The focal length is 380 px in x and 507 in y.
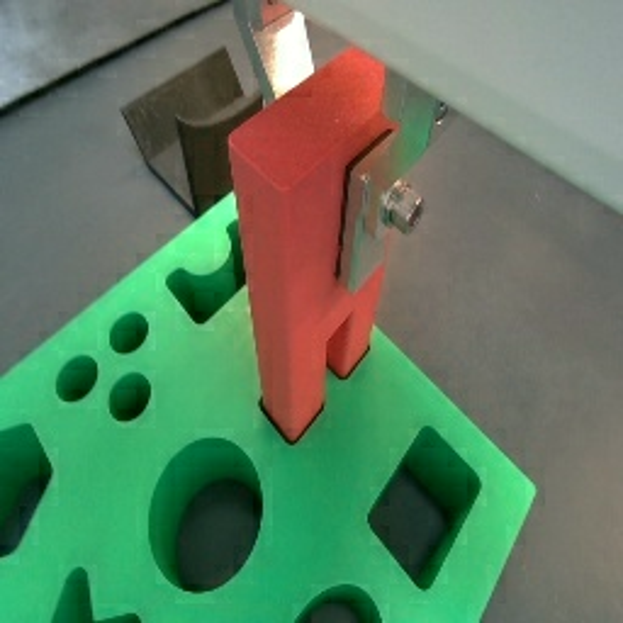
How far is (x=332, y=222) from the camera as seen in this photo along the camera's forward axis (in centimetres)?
12.0

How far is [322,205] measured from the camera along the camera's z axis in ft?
0.366

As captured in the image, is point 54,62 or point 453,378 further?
point 54,62

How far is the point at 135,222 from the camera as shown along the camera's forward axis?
0.324m

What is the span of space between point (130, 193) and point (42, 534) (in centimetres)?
23.2

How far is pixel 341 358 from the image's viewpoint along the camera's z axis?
0.197 m

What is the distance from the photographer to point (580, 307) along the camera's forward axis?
11.79 inches

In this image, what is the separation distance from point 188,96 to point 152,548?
1.018ft

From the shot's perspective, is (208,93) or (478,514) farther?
(208,93)

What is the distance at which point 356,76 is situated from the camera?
11.8 cm

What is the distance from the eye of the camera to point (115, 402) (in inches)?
8.13

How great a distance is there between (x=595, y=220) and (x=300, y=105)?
355 mm

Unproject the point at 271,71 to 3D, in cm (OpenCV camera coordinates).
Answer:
(-1.1, -5.9, 12.3)

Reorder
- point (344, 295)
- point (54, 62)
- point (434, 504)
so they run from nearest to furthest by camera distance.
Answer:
point (344, 295) < point (434, 504) < point (54, 62)

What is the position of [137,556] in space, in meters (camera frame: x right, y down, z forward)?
(-0.074, 0.081, 0.168)

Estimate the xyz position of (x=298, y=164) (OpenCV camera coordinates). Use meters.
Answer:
(-0.002, -0.030, 0.102)

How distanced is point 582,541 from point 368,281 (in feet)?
0.608

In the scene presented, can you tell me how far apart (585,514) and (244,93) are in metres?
0.404

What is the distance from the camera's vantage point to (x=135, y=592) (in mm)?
162

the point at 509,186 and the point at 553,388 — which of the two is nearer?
the point at 553,388

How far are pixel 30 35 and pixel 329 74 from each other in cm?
43.1

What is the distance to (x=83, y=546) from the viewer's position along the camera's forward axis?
6.67 inches

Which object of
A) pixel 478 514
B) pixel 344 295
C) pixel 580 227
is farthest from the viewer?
pixel 580 227
